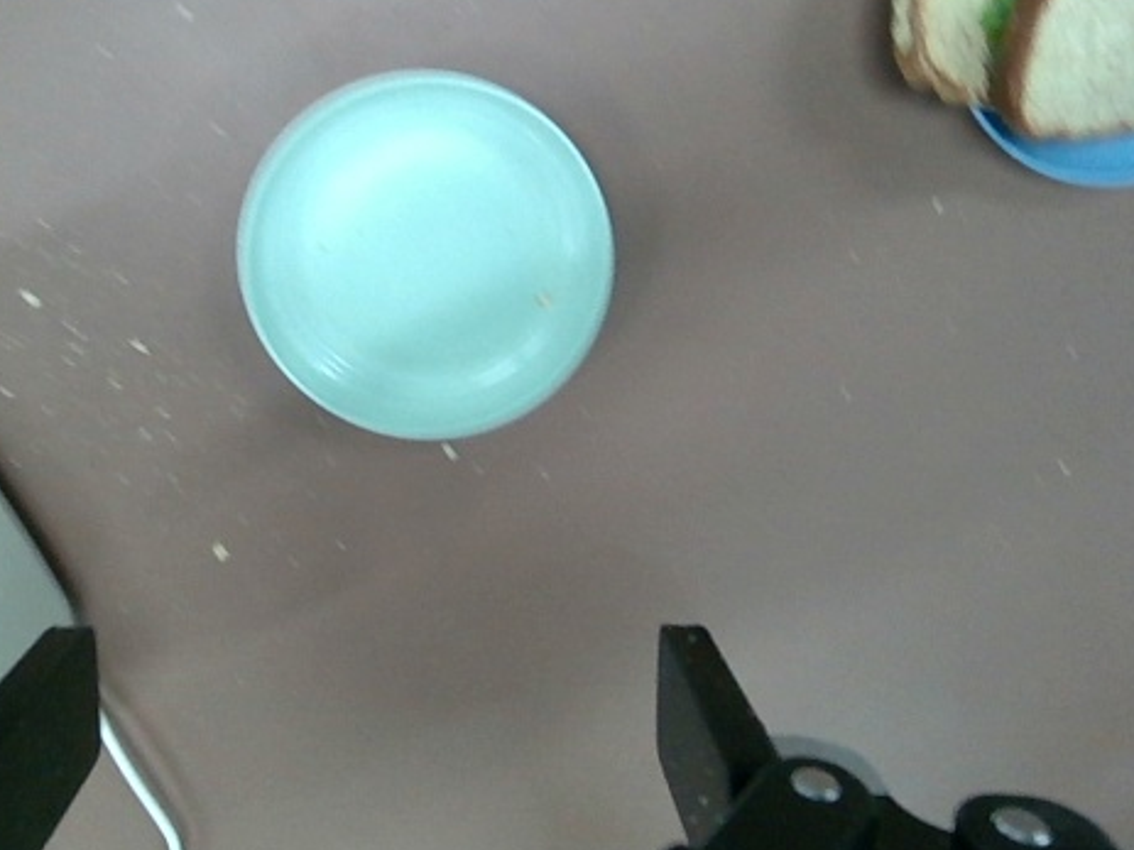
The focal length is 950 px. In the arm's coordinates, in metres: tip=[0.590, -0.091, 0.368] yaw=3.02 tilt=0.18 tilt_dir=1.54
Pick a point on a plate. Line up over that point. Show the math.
Plate: pixel (424, 233)
Going straight down, the gripper lands at: (410, 222)
Offset right in the image ≈ 0.008 m
Offset up in the image ≈ -0.006 m
Image right, in the arm's axes = (cos(yaw), sin(yaw)) = (cos(3.02), sin(3.02)) = (-0.993, 0.121)
Image up, in the arm's axes = (-sin(yaw), cos(yaw)) = (-0.121, -0.993)
Move = offset right × image right + offset up × image up = 0.008 × (-0.993, 0.121) + (-0.006) × (-0.121, -0.993) = (-0.007, 0.007) m
Target = tip + move = (0.590, -0.091) + (-0.007, 0.007) = (0.583, -0.084) m
Length of the move = √((-0.007)² + 0.007²) = 0.010 m
Lined up already (within 0.02 m)? 0.010 < 0.02, so yes
